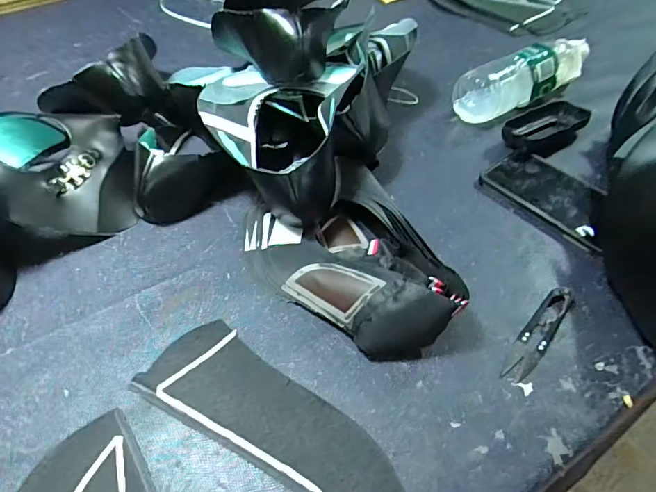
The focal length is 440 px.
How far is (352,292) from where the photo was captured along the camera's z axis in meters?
0.36

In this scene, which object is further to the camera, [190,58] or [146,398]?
[190,58]

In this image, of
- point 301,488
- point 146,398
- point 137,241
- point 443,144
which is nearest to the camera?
point 301,488

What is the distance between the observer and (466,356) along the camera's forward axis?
14.21 inches

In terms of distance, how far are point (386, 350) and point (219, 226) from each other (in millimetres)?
218

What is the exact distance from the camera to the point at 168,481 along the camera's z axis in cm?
30.2

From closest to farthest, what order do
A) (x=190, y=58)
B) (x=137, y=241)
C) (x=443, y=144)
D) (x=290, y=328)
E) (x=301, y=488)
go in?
(x=301, y=488)
(x=290, y=328)
(x=137, y=241)
(x=443, y=144)
(x=190, y=58)

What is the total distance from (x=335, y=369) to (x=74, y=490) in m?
0.20

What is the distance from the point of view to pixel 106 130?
0.49 meters

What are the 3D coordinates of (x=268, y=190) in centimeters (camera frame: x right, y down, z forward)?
(-5.4, -5.1, 40.6)

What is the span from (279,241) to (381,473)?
0.721ft

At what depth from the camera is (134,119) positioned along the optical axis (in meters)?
0.49

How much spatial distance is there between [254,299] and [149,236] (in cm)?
14.0

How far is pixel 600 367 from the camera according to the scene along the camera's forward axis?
1.151 ft

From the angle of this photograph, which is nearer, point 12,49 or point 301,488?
point 301,488

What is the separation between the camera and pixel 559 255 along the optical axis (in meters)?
0.42

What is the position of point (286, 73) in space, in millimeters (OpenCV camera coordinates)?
(-45, -187, 481)

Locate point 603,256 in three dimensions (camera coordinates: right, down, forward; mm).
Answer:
(249, 10, 402)

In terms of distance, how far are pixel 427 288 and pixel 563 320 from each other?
138mm

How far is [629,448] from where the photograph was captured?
3.196 feet

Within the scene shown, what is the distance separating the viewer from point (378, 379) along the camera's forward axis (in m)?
0.35

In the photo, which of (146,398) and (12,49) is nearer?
(146,398)

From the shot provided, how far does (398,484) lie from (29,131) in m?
0.53
